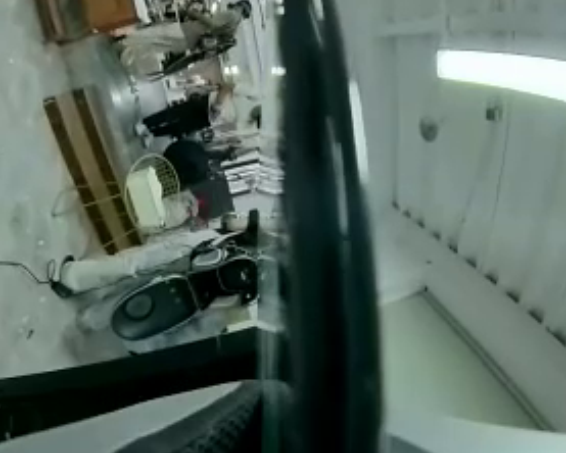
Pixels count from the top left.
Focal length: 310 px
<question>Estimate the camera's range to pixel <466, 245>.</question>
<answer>About 2436 millimeters.</answer>
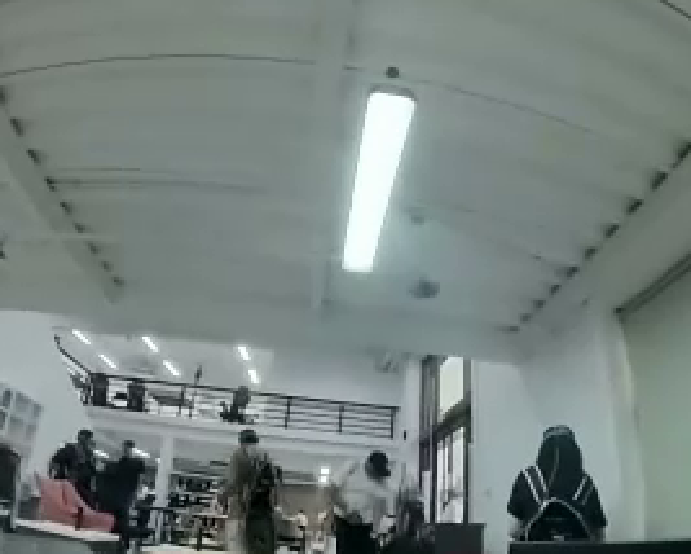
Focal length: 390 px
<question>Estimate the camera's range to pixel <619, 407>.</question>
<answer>About 1976 millimeters.</answer>
